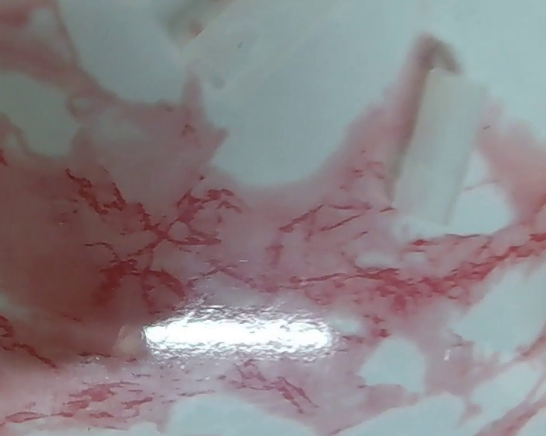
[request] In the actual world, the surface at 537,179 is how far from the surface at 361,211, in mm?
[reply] 72 millimetres.
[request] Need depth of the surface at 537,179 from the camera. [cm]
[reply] 15.5 centimetres.
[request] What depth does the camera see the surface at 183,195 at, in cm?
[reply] 10.7 centimetres.
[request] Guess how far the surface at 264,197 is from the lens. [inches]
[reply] 4.5 inches.
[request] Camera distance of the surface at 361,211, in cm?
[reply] 12.7 centimetres.
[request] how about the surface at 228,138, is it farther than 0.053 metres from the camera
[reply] Yes.
